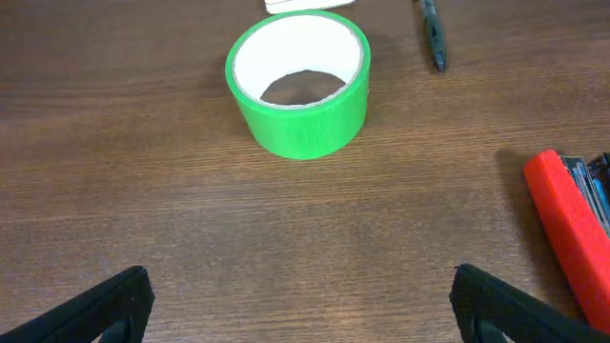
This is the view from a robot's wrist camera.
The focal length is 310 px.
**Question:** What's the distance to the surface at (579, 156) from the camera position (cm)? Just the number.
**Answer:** 19.0

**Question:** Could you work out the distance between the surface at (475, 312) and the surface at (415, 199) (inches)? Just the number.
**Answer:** 4.3

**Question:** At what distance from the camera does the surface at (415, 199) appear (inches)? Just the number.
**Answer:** 7.5

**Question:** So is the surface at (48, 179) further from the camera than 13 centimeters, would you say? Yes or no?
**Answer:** Yes

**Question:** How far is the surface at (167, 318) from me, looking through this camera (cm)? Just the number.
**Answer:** 17.5

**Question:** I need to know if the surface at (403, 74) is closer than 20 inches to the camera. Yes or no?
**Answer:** Yes

